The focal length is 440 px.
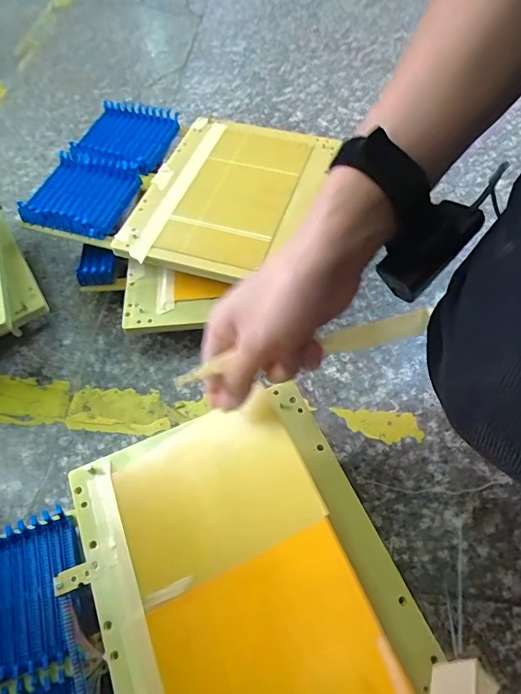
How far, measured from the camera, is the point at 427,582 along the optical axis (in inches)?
14.91

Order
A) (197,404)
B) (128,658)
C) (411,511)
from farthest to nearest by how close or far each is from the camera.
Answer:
(197,404), (411,511), (128,658)

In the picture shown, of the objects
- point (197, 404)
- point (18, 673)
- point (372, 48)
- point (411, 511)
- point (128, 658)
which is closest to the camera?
point (128, 658)

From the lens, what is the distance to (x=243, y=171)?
53.5 cm

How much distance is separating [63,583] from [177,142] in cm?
51.1

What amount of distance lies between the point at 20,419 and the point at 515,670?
503 millimetres

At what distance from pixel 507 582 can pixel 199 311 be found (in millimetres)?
382

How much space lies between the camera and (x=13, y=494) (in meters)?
0.431

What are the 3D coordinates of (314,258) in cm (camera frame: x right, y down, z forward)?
(3.0, -5.0, 24.8)

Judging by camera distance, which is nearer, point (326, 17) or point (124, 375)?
point (124, 375)

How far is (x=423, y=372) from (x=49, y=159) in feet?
2.133

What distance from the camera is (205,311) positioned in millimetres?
485

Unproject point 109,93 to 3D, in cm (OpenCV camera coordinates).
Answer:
(-27.8, -47.0, 81.9)

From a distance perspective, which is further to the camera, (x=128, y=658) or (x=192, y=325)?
(x=192, y=325)

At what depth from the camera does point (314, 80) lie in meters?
0.792

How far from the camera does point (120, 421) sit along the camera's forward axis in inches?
18.39

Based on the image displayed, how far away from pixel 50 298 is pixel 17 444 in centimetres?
18.5

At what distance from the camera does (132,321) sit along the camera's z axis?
1.562 ft

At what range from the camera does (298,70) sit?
809 mm

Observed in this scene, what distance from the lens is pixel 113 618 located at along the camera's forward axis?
29.6 cm

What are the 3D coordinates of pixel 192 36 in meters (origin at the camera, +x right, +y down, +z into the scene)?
(-0.138, -0.628, 0.897)

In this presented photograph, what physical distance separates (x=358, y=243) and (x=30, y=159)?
663 mm

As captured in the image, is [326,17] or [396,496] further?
[326,17]
